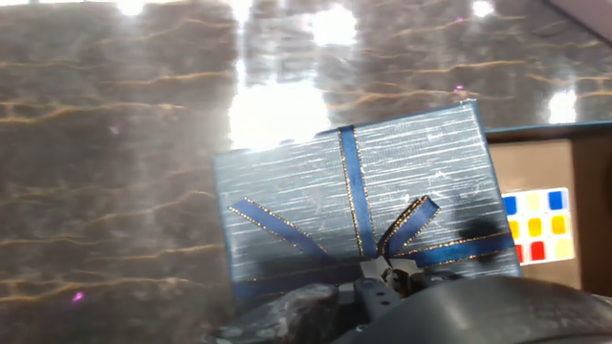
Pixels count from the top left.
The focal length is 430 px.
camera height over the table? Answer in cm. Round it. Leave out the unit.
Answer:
37
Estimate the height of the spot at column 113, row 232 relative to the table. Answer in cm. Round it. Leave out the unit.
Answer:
0
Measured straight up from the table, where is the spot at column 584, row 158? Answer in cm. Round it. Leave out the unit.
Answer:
2
